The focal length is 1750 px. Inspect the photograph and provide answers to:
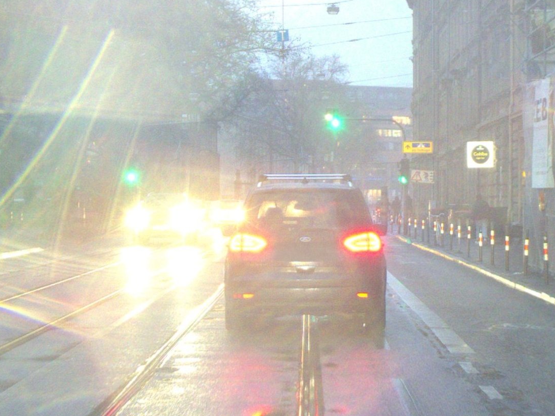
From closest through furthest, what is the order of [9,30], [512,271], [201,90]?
[512,271] → [201,90] → [9,30]

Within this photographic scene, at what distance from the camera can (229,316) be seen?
62.1 ft

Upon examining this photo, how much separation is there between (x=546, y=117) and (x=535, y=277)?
250cm

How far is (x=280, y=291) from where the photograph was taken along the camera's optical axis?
61.9 ft

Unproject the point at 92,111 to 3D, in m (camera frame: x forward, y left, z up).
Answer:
(61.29, 6.48, 3.35)

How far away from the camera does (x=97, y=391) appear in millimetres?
13799

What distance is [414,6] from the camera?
77.8 meters

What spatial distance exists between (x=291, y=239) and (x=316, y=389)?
1633 millimetres

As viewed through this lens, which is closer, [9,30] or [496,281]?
[496,281]

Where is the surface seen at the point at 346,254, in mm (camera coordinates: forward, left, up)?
(18913, -743, -501)

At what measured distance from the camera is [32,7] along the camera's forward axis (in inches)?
2125

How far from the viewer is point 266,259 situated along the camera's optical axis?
18919 mm

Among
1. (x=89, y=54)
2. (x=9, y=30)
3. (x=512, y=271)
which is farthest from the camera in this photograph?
(x=89, y=54)

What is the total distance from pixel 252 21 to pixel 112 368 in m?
29.9

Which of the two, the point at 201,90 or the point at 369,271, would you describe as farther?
the point at 201,90

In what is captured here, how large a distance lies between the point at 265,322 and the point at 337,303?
0.81 m

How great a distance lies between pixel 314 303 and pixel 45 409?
6.69 metres

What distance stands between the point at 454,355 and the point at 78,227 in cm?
4341

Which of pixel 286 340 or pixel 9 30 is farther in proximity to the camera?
pixel 9 30

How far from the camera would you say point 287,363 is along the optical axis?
18.9m

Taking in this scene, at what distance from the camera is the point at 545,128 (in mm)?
27440

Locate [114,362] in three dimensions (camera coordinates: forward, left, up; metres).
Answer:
(16.14, 1.50, -1.42)

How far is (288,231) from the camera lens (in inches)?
746
